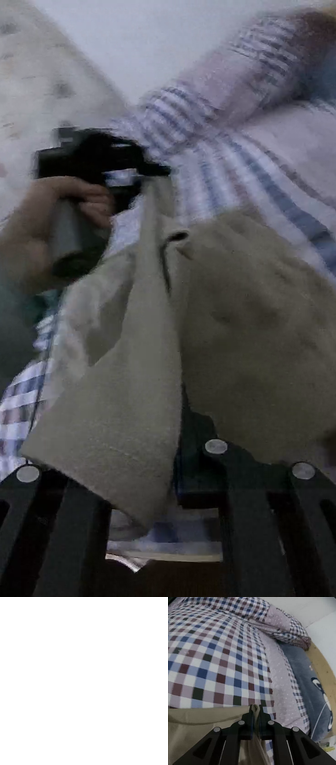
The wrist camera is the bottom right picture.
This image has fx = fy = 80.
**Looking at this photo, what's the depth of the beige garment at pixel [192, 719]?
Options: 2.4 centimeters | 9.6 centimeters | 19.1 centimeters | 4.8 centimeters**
9.6 centimeters

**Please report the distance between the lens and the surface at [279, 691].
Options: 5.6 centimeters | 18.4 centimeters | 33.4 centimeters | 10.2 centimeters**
33.4 centimeters

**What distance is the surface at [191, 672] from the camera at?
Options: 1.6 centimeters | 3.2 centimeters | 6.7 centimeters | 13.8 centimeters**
13.8 centimeters

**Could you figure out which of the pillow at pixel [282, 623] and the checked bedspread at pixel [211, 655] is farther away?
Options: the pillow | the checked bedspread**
the pillow

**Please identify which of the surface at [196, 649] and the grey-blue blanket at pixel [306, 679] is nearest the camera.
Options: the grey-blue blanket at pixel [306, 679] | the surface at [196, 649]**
the surface at [196, 649]

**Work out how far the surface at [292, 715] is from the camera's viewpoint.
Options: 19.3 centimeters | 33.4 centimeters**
33.4 centimeters

